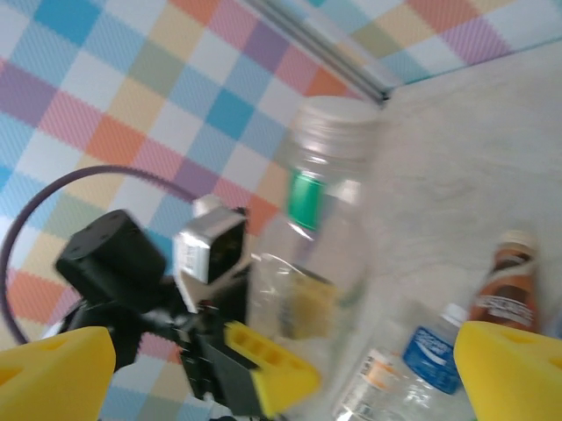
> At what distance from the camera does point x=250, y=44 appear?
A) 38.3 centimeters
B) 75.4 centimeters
B)
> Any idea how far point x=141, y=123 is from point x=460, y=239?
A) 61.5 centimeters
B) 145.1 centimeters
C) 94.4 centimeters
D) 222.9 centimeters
A)
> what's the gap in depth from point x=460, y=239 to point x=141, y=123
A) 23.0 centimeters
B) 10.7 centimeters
A)
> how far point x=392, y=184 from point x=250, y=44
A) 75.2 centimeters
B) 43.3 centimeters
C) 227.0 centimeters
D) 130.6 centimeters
B)
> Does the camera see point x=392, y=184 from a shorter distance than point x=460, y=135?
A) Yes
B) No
B)
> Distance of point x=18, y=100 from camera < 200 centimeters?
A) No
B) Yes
B)
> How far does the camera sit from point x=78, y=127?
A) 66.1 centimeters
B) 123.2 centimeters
A)
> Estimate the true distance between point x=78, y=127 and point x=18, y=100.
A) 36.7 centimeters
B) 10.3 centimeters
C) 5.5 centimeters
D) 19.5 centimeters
B)
